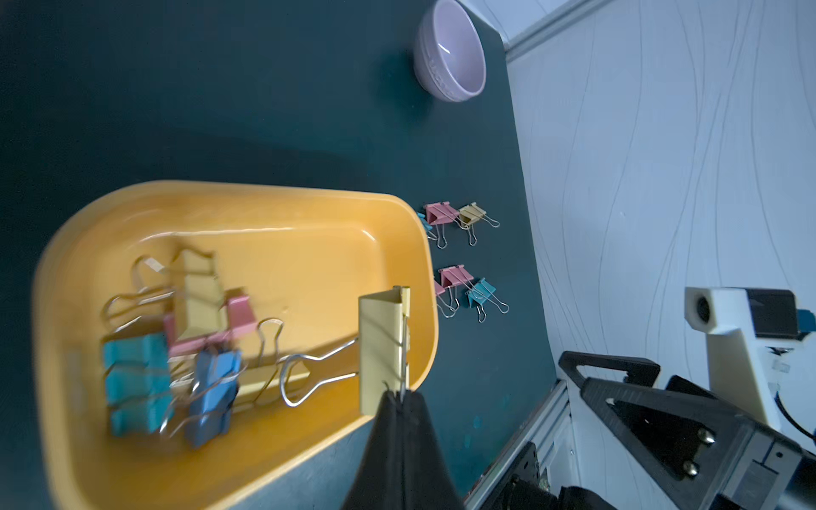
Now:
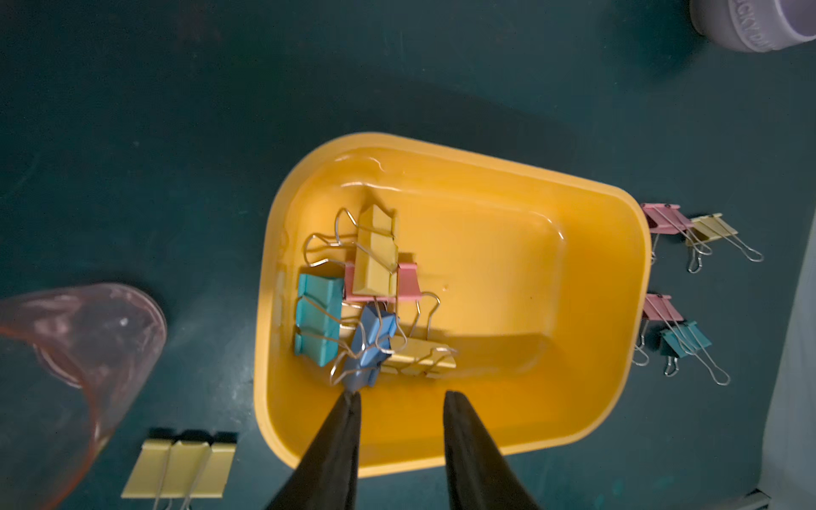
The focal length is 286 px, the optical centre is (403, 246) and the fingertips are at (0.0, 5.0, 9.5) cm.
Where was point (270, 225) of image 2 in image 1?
[37, 302]
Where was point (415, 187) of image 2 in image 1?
[230, 226]
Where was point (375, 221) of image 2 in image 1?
[189, 264]
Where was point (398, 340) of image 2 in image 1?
[246, 373]
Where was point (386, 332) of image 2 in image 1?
[229, 370]
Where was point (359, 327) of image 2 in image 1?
[195, 374]
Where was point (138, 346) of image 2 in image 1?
out of view
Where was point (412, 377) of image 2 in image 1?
[271, 404]
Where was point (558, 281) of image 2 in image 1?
[381, 275]
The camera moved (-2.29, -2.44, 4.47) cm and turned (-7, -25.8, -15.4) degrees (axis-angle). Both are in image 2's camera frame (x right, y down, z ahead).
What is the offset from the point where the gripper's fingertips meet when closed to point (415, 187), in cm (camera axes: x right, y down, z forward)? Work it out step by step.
In image 1: (230, 226)
Lens distortion: small
With the camera's turn undone = (230, 226) rotated by (7, 25.8, 15.4) degrees = (387, 171)
Disparity in x = 387 - 415 = -28 px
Pixels from centre = 387 - 403 = -16 px
Depth = (focal length * move right - pixels from centre * move ahead) / disparity = (286 * (-2.29) - (-16) * 4.47) / (-28) = (-654.94 - (-71.52)) / (-28) = -583.42 / (-28) = 20.8 cm
Right of the camera ≈ 0.9 cm
Down from the camera ≈ -4.1 cm
From the fingertips = (right, down, depth) - fingertips = (0.9, -4.1, 20.8) - (0.0, 5.0, 9.5) = (0.9, -9.1, 11.3) cm
Would the fingertips close on that exact spot? no
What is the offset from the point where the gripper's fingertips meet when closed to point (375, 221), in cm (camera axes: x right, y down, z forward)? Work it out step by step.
In image 1: (189, 264)
Lens distortion: small, but non-square pixels can throw off triangulation
Depth by eye ≈ 18.0 cm
Right of the camera = (x - centre x) * depth / focal length = (375 - 403) * 18.0 / 286 = -1.8 cm
Down from the camera = (y - centre y) * depth / focal length = (221 - 246) * 18.0 / 286 = -1.6 cm
From the fingertips = (right, down, depth) - fingertips = (-1.8, -1.6, 18.0) - (0.0, 5.0, 9.5) = (-1.8, -6.6, 8.5) cm
Would the fingertips close on that exact spot? no
